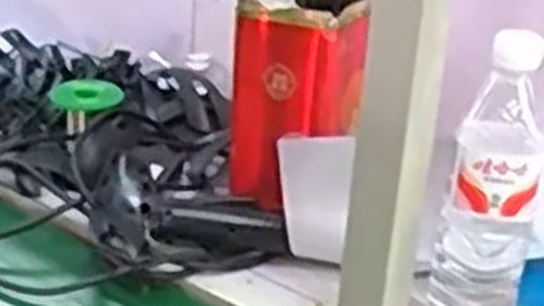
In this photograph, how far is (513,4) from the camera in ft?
3.09

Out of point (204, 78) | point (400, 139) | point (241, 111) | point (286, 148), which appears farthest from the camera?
point (204, 78)

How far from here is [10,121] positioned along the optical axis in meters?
1.06

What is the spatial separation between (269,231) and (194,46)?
0.35 meters

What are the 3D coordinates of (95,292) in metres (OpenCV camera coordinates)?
(-0.138, 0.110, 0.836)

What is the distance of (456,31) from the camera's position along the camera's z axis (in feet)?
3.14

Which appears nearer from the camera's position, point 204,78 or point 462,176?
point 462,176

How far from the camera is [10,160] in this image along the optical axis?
3.174ft

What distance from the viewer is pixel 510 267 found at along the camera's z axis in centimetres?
77.7

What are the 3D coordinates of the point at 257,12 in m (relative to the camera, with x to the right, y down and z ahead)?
(-0.012, -0.113, 0.872)

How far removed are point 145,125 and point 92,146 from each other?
8.6 cm

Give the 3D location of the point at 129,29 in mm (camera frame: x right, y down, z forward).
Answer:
(-201, -176, 1519)

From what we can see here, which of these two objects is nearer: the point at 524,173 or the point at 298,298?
the point at 524,173

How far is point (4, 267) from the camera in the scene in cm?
86.1

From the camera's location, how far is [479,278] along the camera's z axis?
0.78m

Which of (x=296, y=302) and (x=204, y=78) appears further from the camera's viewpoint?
(x=204, y=78)

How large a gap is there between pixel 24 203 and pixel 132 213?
13.0 centimetres

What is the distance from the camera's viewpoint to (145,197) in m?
0.88

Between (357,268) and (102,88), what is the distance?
0.36 metres

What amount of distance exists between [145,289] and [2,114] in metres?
0.32

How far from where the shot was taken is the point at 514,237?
0.78 meters

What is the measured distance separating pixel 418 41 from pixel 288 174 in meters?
0.19

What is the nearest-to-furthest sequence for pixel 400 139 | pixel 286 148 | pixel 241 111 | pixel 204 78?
pixel 400 139 → pixel 286 148 → pixel 241 111 → pixel 204 78
